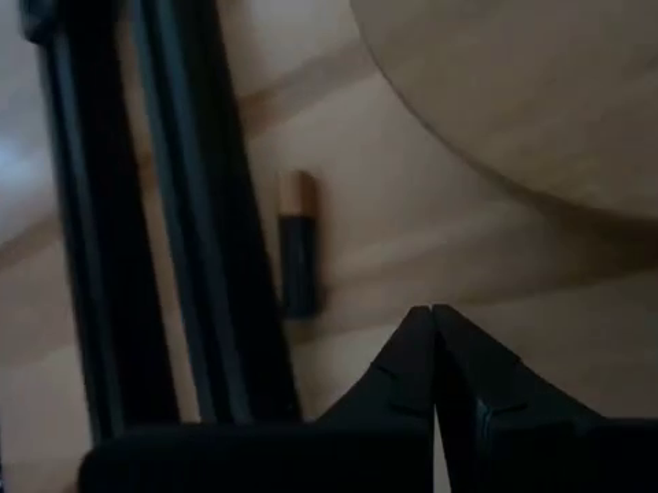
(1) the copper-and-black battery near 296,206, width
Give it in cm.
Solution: 1.1 cm.
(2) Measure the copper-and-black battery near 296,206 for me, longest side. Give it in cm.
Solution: 4.3 cm.
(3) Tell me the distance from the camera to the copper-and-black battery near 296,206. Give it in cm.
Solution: 13.1 cm.
